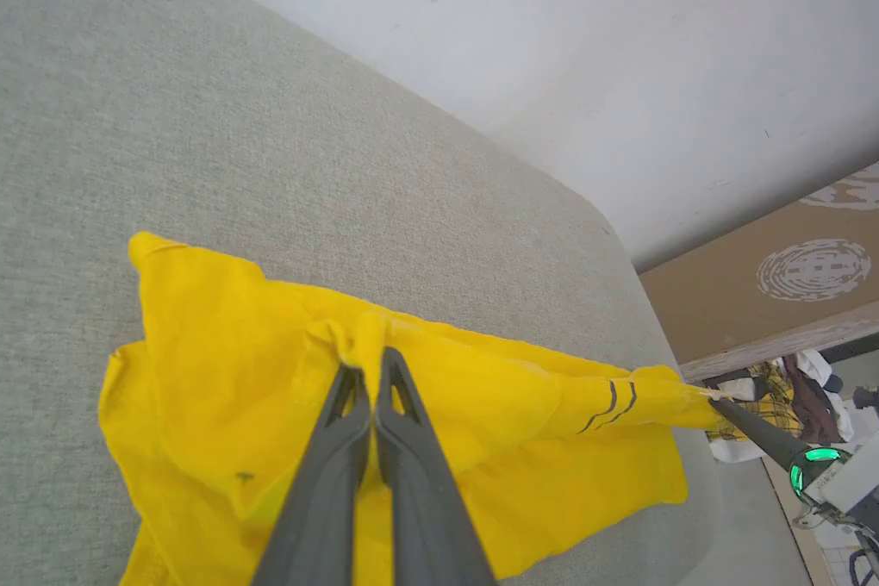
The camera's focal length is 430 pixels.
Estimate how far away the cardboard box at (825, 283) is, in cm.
86.3
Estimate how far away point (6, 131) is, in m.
0.163
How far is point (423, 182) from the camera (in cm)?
33.2
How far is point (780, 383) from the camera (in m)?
1.148
